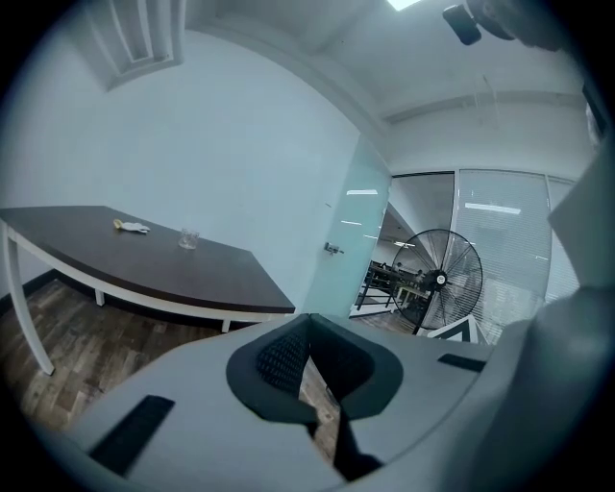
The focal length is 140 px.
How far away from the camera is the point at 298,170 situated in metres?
1.321

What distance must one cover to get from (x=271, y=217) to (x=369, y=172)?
4.999ft

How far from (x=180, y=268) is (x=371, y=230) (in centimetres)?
217.2

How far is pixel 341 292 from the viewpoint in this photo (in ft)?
6.454

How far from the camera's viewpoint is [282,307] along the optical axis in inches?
18.38

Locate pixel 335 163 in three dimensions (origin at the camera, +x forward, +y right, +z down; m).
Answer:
(1.532, 0.303, -0.926)

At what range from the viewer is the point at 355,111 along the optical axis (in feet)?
5.819

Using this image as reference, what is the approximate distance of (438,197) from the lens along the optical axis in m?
1.766

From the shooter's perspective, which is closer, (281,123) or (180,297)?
(180,297)

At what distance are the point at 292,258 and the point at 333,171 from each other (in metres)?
1.071

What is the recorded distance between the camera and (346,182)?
1655mm

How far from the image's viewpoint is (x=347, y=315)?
2.161 m

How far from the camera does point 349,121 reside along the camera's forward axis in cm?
152.0

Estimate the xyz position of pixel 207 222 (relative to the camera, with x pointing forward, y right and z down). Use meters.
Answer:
(1.003, -0.808, -0.171)

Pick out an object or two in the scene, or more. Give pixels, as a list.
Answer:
- standing fan [441,282]

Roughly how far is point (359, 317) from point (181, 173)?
342.6 centimetres

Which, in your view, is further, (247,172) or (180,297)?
(247,172)

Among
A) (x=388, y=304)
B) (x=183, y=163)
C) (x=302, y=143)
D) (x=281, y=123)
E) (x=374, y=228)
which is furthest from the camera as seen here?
(x=388, y=304)
